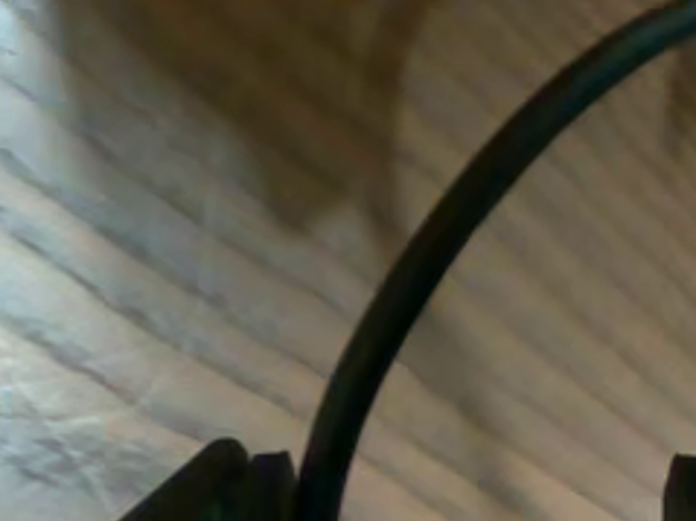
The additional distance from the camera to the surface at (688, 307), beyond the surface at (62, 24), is 3.8 centimetres.
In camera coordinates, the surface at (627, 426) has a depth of 14.8 centimetres.
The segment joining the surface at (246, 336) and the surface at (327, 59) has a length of 3.9 centimetres.
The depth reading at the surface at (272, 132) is 10.9 centimetres.
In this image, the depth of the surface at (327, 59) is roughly 10.5 centimetres.
